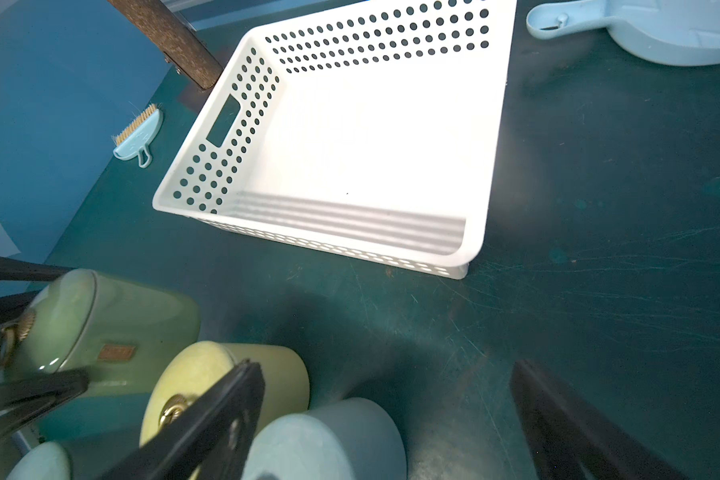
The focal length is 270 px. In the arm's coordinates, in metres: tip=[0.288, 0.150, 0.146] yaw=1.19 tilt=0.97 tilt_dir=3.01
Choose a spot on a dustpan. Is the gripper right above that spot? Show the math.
Dustpan: at (679, 38)
Where the gripper would land: (447, 379)
Offset right in the image ≈ 0.227 m
Offset up in the image ≈ 0.249 m
Image right, in the arm's axes = (cos(yaw), sin(yaw)) = (cos(1.19), sin(1.19)) = (0.372, 0.928)
Image up, in the arm's axes = (-sin(yaw), cos(yaw)) = (-0.928, 0.372)
Move = offset right * image right + offset up * image up = 0.227 * (0.372, 0.928) + 0.249 * (-0.928, 0.372) = (-0.147, 0.303) m
New position = tip + move = (0.288, 0.150) + (-0.147, 0.303) = (0.141, 0.453) m
Distance to move = sqrt((-0.147)^2 + 0.303^2) = 0.337 m
Lined up (within 0.02 m)? 0.337 >= 0.02, so no
